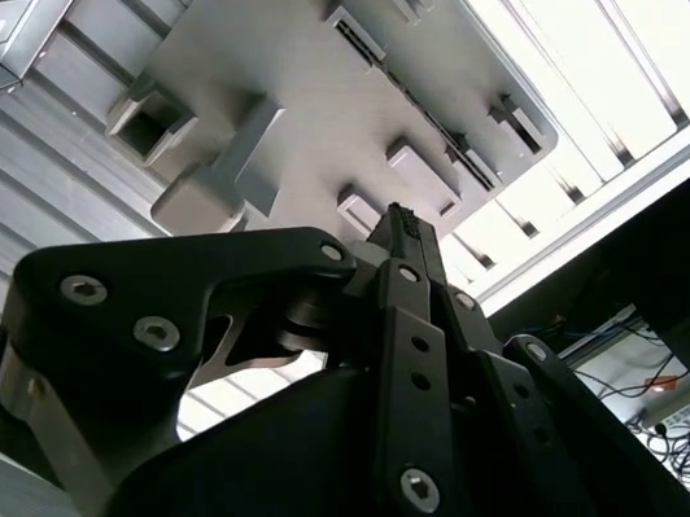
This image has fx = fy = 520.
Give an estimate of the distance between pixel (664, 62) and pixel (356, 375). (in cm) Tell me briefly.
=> Best guess: 32.3 cm.
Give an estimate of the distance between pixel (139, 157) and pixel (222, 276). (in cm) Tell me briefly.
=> Best guess: 24.3 cm.
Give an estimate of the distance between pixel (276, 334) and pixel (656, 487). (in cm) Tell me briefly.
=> Best guess: 7.8 cm.
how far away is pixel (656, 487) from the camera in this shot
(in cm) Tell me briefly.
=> 8.6 cm from the camera.
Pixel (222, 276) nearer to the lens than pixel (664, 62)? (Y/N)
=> Y
